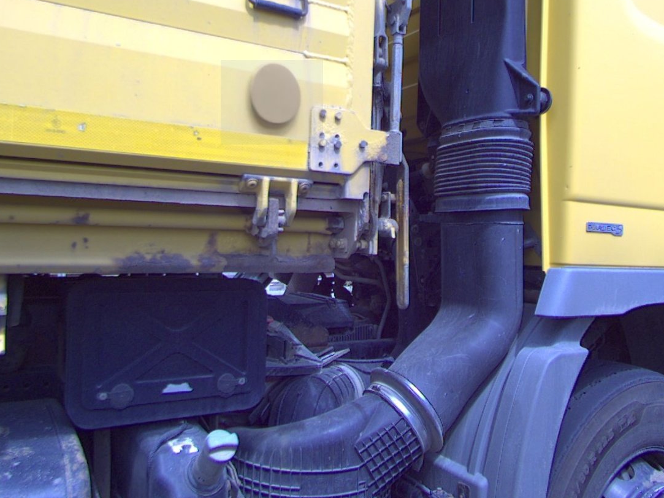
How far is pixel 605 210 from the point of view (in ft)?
5.30

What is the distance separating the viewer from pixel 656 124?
1.64 m

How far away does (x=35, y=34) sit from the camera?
1.24 metres

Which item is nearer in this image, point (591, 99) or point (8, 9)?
point (8, 9)

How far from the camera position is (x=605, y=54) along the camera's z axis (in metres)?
1.56

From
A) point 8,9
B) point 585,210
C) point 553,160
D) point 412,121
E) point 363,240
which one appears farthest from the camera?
point 363,240

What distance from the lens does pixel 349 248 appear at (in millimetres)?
2753

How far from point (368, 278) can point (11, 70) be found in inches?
66.4

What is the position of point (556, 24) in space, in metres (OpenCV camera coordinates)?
(0.59, -0.57, 1.57)

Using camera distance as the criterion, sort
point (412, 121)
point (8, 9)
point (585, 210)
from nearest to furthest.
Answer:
point (8, 9) < point (585, 210) < point (412, 121)

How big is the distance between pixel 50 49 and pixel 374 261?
157 cm

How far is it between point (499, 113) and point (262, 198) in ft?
2.50

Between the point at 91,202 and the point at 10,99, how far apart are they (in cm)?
38

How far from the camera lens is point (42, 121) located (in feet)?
4.12

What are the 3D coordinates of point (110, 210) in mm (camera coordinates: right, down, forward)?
(-445, -76, 1215)

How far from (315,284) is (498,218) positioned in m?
1.78

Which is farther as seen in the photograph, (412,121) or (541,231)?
(412,121)

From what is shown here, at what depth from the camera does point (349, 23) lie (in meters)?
1.23

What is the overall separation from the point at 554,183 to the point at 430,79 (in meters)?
0.53

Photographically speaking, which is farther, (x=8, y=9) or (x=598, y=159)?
(x=598, y=159)

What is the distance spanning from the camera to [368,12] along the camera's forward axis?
4.15 ft

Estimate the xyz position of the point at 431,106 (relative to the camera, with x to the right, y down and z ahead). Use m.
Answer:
(0.33, -0.46, 2.00)

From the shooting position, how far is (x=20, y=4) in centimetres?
122
